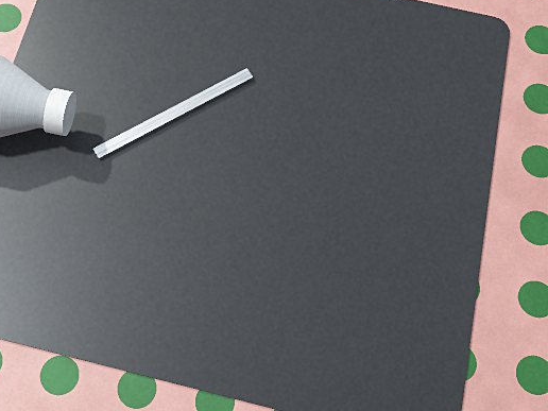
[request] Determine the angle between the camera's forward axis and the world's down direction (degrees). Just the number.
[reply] 20
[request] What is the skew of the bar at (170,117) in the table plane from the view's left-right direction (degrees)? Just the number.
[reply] 32
